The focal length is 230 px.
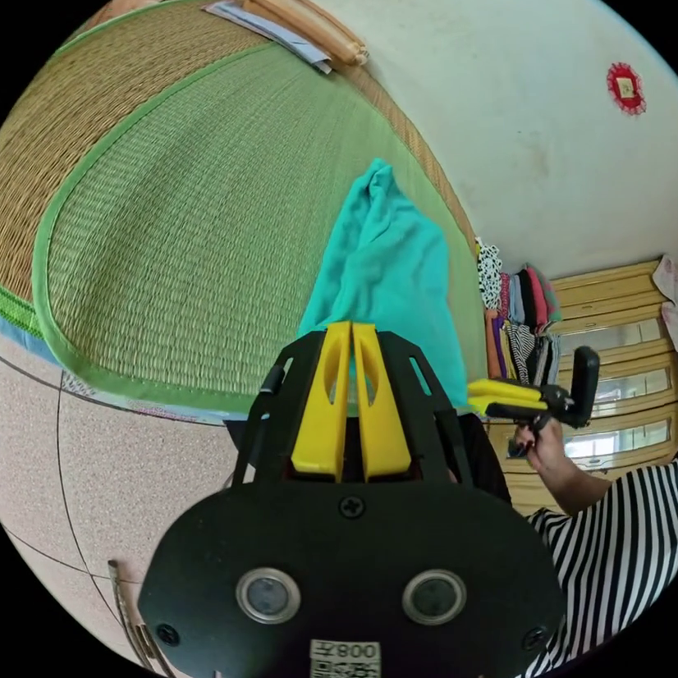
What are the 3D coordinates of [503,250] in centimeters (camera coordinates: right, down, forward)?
(111.6, -60.0, 125.5)

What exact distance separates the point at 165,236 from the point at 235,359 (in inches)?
4.50

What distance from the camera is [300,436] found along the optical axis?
71 mm

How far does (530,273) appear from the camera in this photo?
119.2cm

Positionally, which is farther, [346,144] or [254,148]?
[346,144]

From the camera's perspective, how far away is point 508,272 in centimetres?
137.4

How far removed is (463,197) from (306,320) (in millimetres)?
1252

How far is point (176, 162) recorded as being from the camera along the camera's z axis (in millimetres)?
141

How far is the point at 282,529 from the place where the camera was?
0.04m

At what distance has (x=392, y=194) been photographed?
365 millimetres

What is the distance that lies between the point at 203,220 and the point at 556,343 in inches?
66.21

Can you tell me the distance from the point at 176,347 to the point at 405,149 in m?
0.79

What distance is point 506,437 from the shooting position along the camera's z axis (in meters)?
1.32

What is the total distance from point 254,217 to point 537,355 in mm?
1544

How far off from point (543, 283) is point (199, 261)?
180.1 cm

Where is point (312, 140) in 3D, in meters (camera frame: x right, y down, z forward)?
(-0.046, -0.304, 0.276)

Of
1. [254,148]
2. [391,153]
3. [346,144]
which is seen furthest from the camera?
[391,153]

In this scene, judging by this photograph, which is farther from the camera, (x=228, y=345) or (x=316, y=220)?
(x=316, y=220)

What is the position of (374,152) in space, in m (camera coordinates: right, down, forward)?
(0.074, -0.419, 0.413)

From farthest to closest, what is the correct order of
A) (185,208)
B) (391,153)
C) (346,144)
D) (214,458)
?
(214,458) > (391,153) > (346,144) > (185,208)

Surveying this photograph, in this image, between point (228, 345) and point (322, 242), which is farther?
point (322, 242)

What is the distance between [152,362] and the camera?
0.13 metres

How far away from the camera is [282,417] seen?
0.08 m
